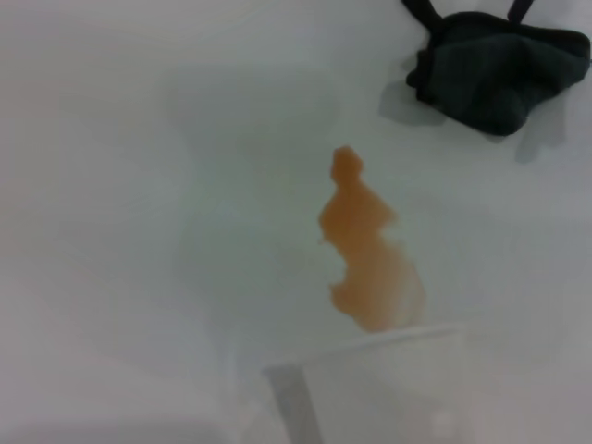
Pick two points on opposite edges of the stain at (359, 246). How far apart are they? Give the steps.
Physical span ≈ 9.5 cm
Edges: (331, 171), (390, 328)
Apparent span = sqrt((390 - 331)^2 + (328 - 171)^2) = 168 px
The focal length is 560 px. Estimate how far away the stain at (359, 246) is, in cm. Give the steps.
Distance from the camera = focal length * physical span / apparent span = 560 * 9.5 / 168 = 31.7 cm
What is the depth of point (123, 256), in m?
0.286
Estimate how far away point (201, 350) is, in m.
0.269
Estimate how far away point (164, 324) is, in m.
0.273
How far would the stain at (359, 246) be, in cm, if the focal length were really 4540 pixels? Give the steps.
Distance from the camera = focal length * physical span / apparent span = 4540 * 9.5 / 168 = 256.7 cm
